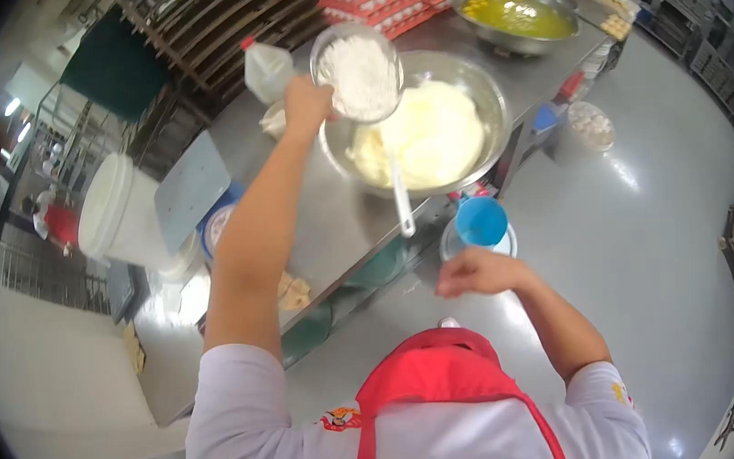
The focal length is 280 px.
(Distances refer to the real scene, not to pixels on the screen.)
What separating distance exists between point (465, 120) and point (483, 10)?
510 mm

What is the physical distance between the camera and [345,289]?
1.193 metres

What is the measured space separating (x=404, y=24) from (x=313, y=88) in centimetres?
73.5

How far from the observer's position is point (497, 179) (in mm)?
1213

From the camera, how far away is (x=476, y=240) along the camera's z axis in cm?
82.7

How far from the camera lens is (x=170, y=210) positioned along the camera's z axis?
52.5 cm

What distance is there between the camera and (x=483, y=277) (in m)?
0.349

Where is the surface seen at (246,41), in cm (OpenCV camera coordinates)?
(-35.7, -54.7, 62.0)

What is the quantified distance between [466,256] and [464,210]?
0.489 meters

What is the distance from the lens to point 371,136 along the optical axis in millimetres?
628

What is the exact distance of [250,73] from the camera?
68.1 cm

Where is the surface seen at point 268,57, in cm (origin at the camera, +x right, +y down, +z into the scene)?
(-29.6, -51.0, 67.1)

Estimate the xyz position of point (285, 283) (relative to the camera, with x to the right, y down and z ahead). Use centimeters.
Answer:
(-19.1, 12.7, 62.6)

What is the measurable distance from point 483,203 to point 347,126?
46.3 centimetres

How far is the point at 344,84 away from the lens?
0.441m

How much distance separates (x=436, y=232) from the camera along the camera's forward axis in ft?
4.319

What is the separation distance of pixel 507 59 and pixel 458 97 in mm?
312

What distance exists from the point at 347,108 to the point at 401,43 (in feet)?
2.097
